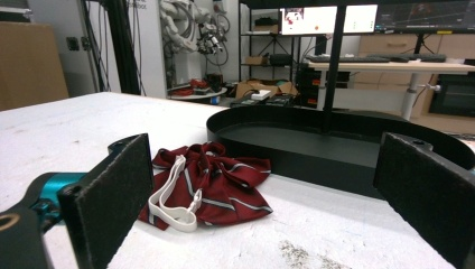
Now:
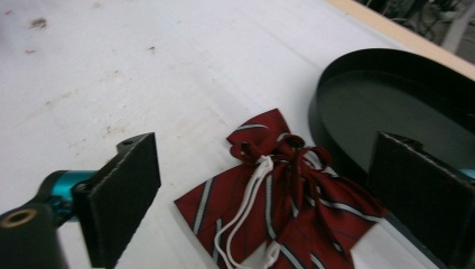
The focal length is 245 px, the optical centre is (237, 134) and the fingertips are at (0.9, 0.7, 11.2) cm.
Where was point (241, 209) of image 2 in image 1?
[166, 183]
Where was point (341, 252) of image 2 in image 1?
[249, 189]
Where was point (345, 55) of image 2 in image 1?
[221, 112]
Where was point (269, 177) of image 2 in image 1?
[186, 169]
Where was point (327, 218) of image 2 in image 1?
[232, 174]
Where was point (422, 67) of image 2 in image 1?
[273, 111]
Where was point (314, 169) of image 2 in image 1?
[216, 156]
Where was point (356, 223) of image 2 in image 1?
[254, 174]
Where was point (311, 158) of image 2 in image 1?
[212, 153]
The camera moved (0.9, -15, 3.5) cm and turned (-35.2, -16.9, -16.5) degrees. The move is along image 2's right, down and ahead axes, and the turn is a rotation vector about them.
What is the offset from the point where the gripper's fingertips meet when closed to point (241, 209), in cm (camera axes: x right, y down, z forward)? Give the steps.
Match in image 1: (166, 183)
Lens distortion: small
Without the rotation = (166, 183) rotated by (35.2, 16.9, 16.5) degrees = (250, 14)
Disparity in y = 14 - 209 = -195 px
Pixels from centre = 14 - 134 = -120 px
Depth = (focal length * move down - pixels from centre * move ahead) / disparity = (245 * (-15) - (-120) * 3.5) / (-195) = (-3675 - (-420)) / (-195) = -3255 / (-195) = 16.7 cm
Right of the camera = (x - centre x) * depth / focal length = (241 - 237) * 16.7 / 245 = 0.3 cm
Down from the camera = (y - centre y) * depth / focal length = (209 - 134) * 16.7 / 245 = 5.1 cm
Offset = (right, down, depth) - fingertips = (0.3, 5.1, 16.7) - (0.9, 0.7, 11.2) = (-0.6, 4.4, 5.5) cm
Is that point where the fingertips would close? no
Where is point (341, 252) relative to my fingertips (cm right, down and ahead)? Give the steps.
Match in image 1: (249, 189)
Lens distortion: small
Without the rotation = (249, 189) rotated by (35.2, 16.9, 16.5) degrees = (334, 45)
Disparity in y = 45 - 252 = -207 px
Pixels from centre = 45 - 134 = -89 px
Depth = (focal length * move down - pixels from centre * move ahead) / disparity = (245 * (-15) - (-89) * 3.5) / (-207) = (-3675 - (-311.5)) / (-207) = -3363.5 / (-207) = 16.2 cm
Right of the camera ≈ 7.0 cm
Down from the camera ≈ 8.0 cm
Offset = (right, down, depth) - fingertips = (7.0, 8.0, 16.2) - (0.9, 0.7, 11.2) = (6.1, 7.3, 5.0) cm
Is that point where the fingertips would close? no
